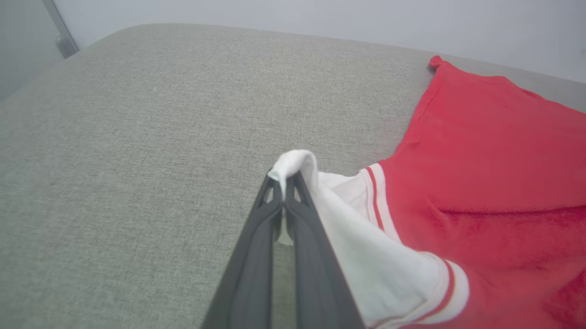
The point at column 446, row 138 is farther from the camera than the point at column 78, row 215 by 0.07 m.
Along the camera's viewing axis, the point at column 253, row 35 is 0.37 m out.
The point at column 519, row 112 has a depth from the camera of 0.26 m.
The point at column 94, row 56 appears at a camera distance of 0.30 m.
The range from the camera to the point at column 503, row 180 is 0.19 m.
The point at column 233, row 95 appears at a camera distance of 0.24 m.
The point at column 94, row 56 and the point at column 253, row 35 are 0.23 m apart.
